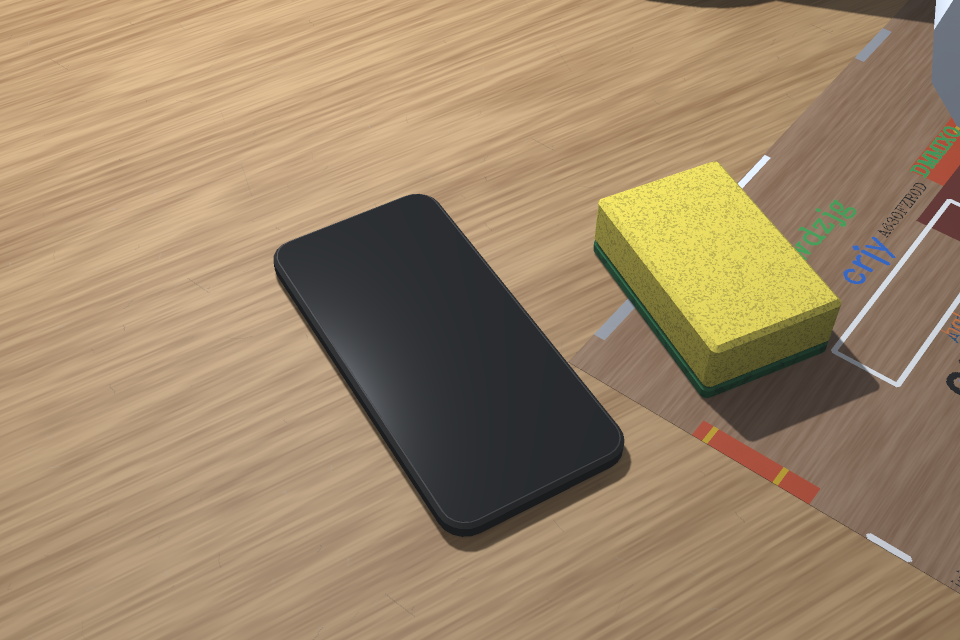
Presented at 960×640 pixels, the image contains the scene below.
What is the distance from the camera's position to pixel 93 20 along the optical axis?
2.048 feet

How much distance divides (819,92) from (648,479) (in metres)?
0.241

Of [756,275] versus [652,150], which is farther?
[652,150]

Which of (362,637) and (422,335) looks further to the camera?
(422,335)

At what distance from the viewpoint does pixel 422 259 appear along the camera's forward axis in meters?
0.508

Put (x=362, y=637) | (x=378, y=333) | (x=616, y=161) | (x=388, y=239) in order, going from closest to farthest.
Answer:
(x=362, y=637) → (x=378, y=333) → (x=388, y=239) → (x=616, y=161)

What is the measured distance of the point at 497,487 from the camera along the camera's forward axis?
17.21 inches

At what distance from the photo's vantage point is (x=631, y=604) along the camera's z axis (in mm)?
417

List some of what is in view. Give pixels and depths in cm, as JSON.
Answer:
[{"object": "sponge", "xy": [714, 278], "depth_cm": 47.3}]

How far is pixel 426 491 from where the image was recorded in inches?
17.19

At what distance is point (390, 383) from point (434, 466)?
0.134 feet

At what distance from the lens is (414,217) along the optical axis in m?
0.524

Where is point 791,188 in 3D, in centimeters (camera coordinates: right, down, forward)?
(13.7, -5.8, 54.9)

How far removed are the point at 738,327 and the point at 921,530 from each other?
0.095 m

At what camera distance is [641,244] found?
48.4 centimetres

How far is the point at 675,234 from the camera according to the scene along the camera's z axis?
48.8 centimetres

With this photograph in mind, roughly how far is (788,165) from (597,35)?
12.3 cm

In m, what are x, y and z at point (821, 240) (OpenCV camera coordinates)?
(0.144, -0.034, 0.529)
